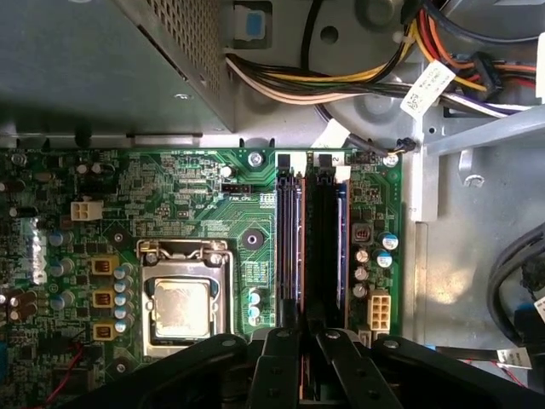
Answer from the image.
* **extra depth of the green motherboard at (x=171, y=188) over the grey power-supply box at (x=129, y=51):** 10.6 centimetres
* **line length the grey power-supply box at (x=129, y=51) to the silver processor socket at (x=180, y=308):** 14.0 centimetres
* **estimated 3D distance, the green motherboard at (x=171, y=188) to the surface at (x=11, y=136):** 9.9 centimetres
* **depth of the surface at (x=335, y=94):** 18.0 centimetres
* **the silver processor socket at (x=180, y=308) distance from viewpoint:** 18.3 centimetres
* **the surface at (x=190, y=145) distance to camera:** 18.7 centimetres
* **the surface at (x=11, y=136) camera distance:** 19.1 centimetres
